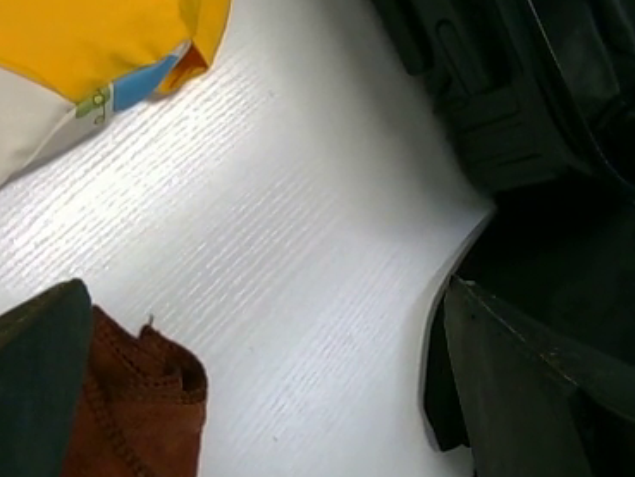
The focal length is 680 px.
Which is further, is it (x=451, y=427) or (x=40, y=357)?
(x=451, y=427)

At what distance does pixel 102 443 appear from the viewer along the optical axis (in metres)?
0.26

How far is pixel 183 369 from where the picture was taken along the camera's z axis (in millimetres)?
314

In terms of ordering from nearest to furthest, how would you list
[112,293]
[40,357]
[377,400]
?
[40,357]
[112,293]
[377,400]

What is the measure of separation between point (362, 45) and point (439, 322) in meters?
0.18

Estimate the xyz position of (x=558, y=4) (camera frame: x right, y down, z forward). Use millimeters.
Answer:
(168, -164, 469)

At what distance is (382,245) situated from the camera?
1.334ft

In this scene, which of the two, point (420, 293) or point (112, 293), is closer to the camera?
point (112, 293)

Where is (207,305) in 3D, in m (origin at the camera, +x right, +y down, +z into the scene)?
(-0.057, 0.034, 0.346)

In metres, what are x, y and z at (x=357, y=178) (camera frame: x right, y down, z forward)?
(0.023, -0.036, 0.403)

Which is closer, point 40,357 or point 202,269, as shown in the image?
point 40,357

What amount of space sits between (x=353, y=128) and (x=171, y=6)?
0.15 m

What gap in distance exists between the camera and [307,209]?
1.255 ft

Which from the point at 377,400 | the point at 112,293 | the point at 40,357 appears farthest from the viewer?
the point at 377,400

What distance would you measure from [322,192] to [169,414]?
16.3cm

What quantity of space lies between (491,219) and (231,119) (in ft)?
0.63

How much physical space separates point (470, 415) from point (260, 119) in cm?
26.9

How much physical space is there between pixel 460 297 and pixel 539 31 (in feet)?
0.78

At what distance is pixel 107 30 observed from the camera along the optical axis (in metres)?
0.27

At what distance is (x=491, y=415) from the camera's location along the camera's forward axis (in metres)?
0.12

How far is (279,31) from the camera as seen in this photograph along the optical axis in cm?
38.7

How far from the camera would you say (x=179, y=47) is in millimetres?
296

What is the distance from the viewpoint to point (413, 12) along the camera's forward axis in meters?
0.40
